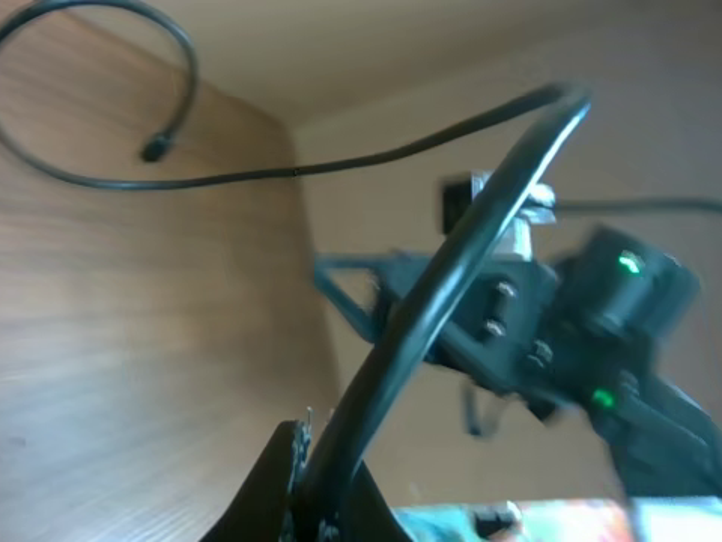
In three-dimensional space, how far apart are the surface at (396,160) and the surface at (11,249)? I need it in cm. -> My estimate is 69.5 centimeters.
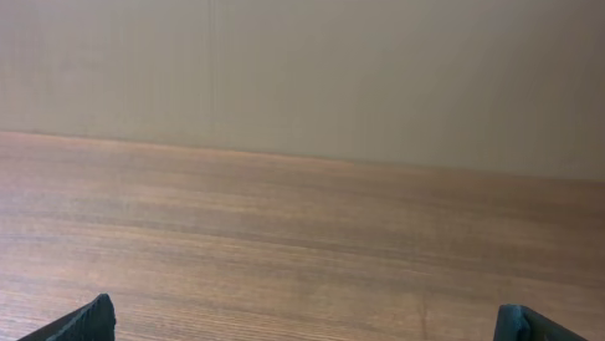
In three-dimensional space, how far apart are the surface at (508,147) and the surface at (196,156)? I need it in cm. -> My estimate is 47.3 centimeters.
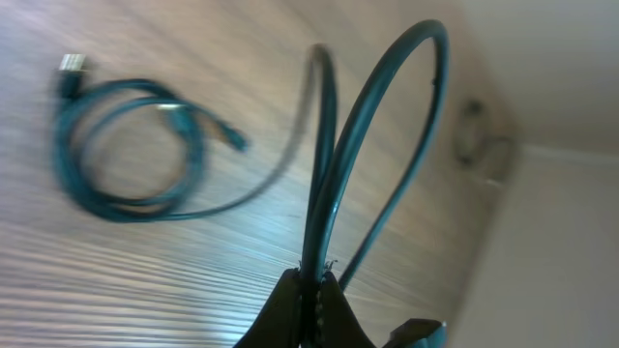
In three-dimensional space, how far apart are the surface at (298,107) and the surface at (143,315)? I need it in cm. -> My estimate is 26.1 centimeters.
